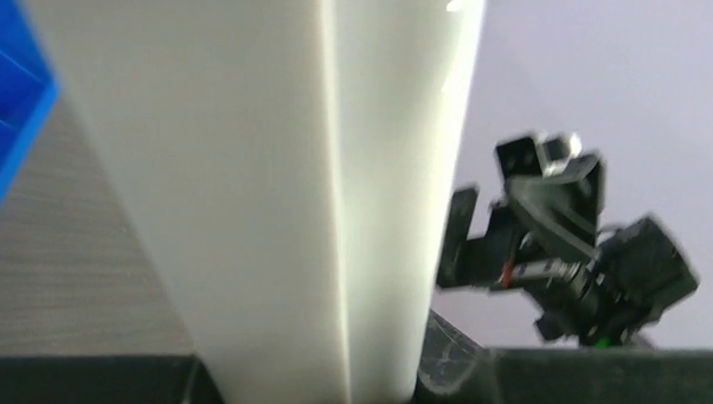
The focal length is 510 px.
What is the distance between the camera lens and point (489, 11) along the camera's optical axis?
3.054 ft

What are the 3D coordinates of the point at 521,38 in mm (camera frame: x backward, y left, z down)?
(-899, -291, -287)

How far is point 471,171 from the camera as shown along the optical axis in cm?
89.3

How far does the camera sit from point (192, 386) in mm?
34

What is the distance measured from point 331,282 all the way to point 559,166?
41.6cm

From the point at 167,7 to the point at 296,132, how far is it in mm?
15

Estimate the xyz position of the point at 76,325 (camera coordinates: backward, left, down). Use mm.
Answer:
(-457, 250, 110)

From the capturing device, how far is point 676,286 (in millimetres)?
412

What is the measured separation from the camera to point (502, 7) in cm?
92.1

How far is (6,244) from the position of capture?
44.1 cm

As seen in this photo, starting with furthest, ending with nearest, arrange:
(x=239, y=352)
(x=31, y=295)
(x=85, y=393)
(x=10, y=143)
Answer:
1. (x=31, y=295)
2. (x=10, y=143)
3. (x=239, y=352)
4. (x=85, y=393)

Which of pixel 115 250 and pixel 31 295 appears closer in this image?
pixel 31 295

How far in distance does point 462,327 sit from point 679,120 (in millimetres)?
472

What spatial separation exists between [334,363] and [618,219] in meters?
0.839

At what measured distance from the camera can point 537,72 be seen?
2.880 ft

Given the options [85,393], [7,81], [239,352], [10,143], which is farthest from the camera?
[7,81]

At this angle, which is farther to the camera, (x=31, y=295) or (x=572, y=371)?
(x=31, y=295)

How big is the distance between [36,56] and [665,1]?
896 mm

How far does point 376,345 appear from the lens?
0.066m

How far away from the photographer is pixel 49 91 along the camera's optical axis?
462 mm

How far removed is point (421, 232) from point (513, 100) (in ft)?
2.897

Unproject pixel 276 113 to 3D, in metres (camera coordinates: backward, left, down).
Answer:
(-0.047, 0.007, -0.008)

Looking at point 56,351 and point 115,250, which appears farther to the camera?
point 115,250
